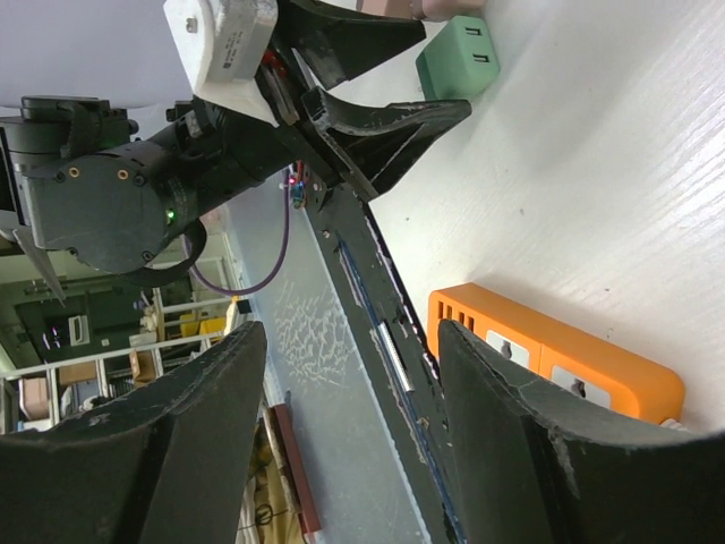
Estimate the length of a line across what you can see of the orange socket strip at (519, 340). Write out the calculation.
True size ≈ 15.6 cm
Opposite edges: (428, 312), (684, 391)
Size in pixels = √((684 − 428)² + (391 − 312)²) = 268 px
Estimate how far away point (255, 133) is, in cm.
27.1
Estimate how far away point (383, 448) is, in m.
0.505
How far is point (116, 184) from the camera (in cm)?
23.6
